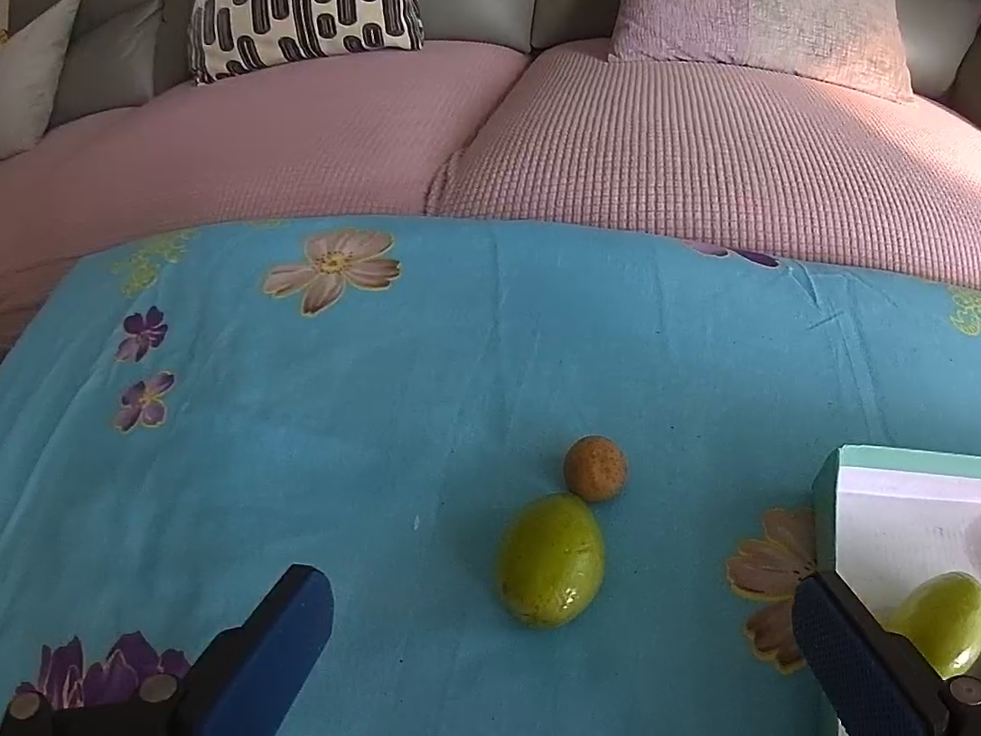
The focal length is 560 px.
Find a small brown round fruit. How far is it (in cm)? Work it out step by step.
Position in the image: (594, 466)
Endpoints: (595, 435), (595, 503)
Span in the image = 503 − 435 = 68 px
Real span ≈ 2.7 cm
Distance = focal length × real span ÷ span in the image = 560 × 2.7 ÷ 68 = 22.2 cm
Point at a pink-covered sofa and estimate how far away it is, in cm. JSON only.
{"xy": [728, 159], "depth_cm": 40.4}
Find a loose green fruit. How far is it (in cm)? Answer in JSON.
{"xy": [549, 572], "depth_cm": 18.0}
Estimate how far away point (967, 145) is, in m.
0.471
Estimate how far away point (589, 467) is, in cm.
21.6
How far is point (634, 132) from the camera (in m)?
0.434
